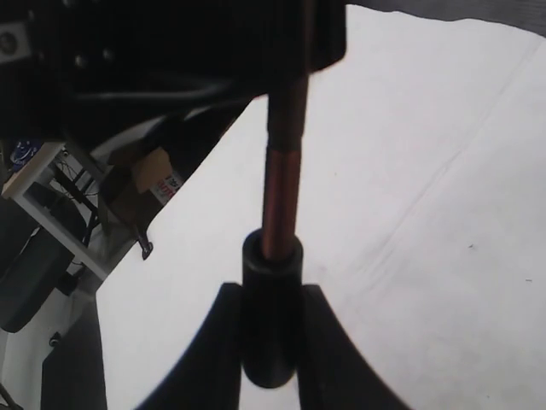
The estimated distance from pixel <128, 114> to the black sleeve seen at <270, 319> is 64 millimetres.
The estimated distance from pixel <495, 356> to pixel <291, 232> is 228 millimetres.
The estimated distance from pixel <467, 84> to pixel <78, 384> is 542 millimetres.
